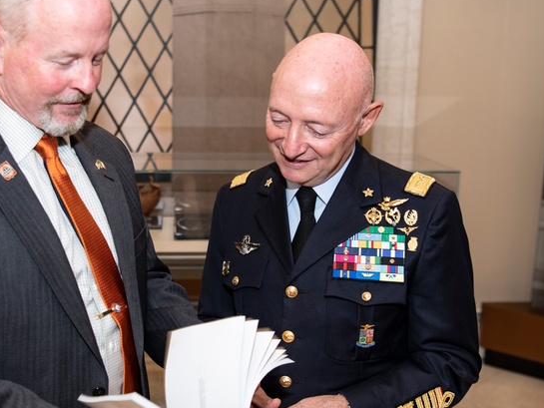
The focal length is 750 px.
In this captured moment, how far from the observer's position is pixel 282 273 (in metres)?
1.68

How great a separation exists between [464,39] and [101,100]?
243 cm

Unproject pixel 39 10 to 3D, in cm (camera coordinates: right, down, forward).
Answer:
(-40, -33, 129)

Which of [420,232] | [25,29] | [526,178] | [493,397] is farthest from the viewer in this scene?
[526,178]

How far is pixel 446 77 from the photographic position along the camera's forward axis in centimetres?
515

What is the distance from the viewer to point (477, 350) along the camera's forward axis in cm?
163

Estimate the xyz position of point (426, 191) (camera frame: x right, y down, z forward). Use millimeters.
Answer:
(337, -27, 1667)

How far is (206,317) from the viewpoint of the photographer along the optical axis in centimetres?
183

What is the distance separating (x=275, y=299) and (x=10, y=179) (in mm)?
654

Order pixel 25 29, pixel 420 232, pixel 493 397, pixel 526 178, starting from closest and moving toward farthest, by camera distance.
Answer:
pixel 25 29 → pixel 420 232 → pixel 493 397 → pixel 526 178

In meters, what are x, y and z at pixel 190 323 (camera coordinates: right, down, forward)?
(-0.19, 0.28, 1.71)

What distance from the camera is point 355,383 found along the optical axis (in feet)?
5.40

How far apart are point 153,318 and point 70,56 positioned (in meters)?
0.67

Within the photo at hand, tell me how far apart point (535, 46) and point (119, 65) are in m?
2.77

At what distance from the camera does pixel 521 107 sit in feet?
17.1

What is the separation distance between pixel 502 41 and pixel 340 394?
414 cm

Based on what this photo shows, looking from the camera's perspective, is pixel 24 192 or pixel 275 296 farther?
pixel 275 296

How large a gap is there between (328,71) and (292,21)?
3570 millimetres

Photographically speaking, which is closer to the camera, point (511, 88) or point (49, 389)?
point (49, 389)

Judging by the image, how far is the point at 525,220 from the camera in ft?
17.5

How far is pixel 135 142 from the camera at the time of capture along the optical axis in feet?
16.3

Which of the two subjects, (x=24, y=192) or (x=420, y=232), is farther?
(x=420, y=232)

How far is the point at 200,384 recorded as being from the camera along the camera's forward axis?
1.27 metres
